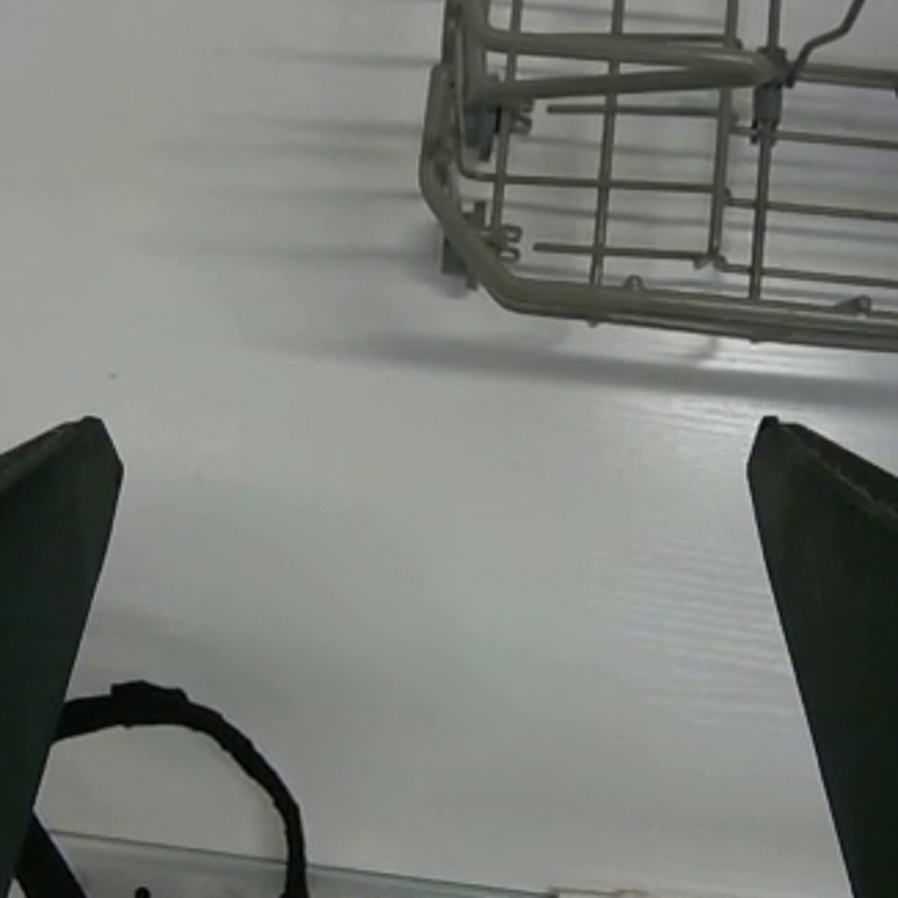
[request] Is the dish rack at (836, 39) located at the right of the gripper, in this picture? Write 1 for yes and 0 for no.
[reply] 1
